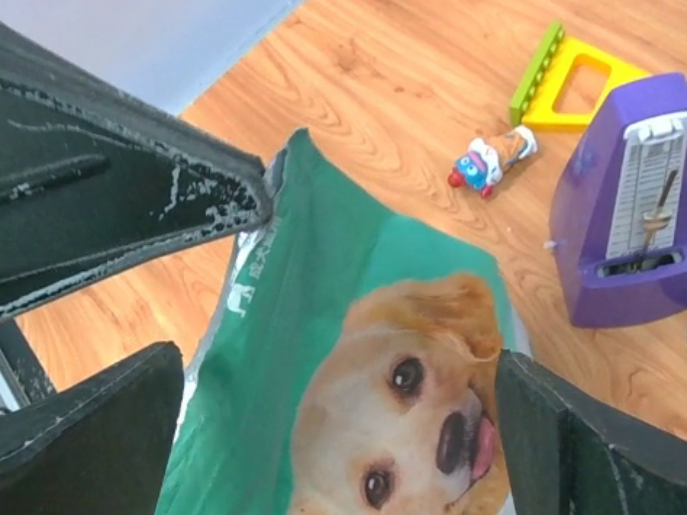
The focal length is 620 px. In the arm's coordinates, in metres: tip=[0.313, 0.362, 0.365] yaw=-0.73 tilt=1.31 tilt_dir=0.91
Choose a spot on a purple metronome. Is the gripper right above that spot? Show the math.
Purple metronome: pixel (625, 211)
Going straight down, the gripper lands at: (474, 497)
Error right in the image ≈ 0.114 m
Error up in the image ≈ 0.149 m
Image right, in the arm's axes = (cos(yaw), sin(yaw)) = (cos(-0.73), sin(-0.73)) = (0.745, -0.667)
Image up, in the arm's axes = (-sin(yaw), cos(yaw)) = (0.667, 0.745)
Move = error right × image right + error up × image up = 0.114 × (0.745, -0.667) + 0.149 × (0.667, 0.745) = (0.184, 0.035) m
Goal = tip + move = (0.313, 0.362) + (0.184, 0.035) = (0.497, 0.397) m
Distance to move = √(0.184² + 0.035²) = 0.187 m
Lined up (within 0.02 m)? 0.187 ≥ 0.02, so no
